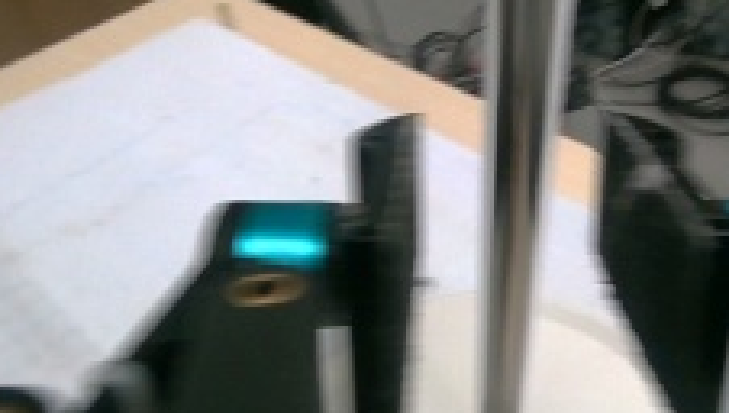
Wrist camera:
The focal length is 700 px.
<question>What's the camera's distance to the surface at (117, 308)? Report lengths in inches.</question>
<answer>17.1 inches</answer>
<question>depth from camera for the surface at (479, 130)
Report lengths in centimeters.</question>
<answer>53.0 centimeters</answer>
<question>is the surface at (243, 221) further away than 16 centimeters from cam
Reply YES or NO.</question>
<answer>NO</answer>
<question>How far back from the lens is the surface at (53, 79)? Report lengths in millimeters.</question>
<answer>660 millimeters</answer>
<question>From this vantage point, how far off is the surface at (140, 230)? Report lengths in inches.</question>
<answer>18.9 inches</answer>
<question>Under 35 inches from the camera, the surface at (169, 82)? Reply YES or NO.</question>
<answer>YES</answer>
